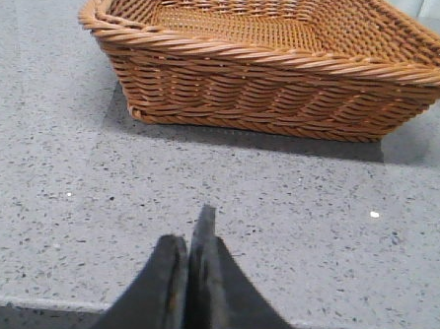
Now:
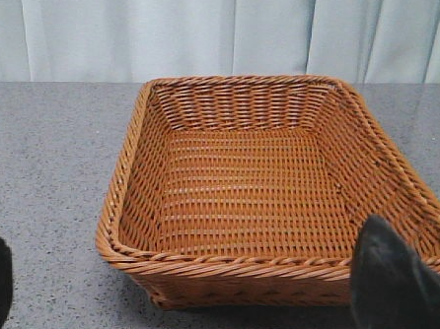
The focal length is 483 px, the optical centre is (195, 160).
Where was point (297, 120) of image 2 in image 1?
[294, 12]
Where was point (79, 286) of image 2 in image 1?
[52, 97]
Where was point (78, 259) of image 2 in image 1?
[52, 79]
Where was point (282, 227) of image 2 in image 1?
hidden
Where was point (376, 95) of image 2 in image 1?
hidden
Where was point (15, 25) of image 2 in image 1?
out of view
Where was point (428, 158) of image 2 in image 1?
hidden
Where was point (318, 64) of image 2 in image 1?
out of view
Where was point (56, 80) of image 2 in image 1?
out of view
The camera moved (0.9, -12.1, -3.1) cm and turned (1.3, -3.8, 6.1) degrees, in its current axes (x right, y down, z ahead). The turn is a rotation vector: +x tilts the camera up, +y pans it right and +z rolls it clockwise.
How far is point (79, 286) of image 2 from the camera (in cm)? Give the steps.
Same point in image 1: (52, 97)
Lens distortion: small
With the camera's turn undone = (52, 97) rotated by (-1.3, 3.8, -6.1) degrees = (81, 123)
Disparity in y = 123 - 286 = -163 px
Pixels from centre = 123 - 160 = -37 px
Depth = (focal length * move down - pixels from centre * move ahead) / disparity = (483 * (-12.1) - (-37) * (-3.1)) / (-163) = (-5844.3 - 114.7) / (-163) = -5959 / (-163) = 36.6 cm
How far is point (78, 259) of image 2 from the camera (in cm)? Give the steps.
Same point in image 1: (52, 79)
Lens distortion: small
With the camera's turn undone = (52, 79) rotated by (-1.3, 3.8, -6.1) degrees = (80, 105)
Disparity in y = 105 - 259 = -154 px
Pixels from centre = 105 - 160 = -55 px
Depth = (focal length * move down - pixels from centre * move ahead) / disparity = (483 * (-12.1) - (-55) * (-3.1)) / (-154) = (-5844.3 - 170.5) / (-154) = -6014.8 / (-154) = 39.1 cm
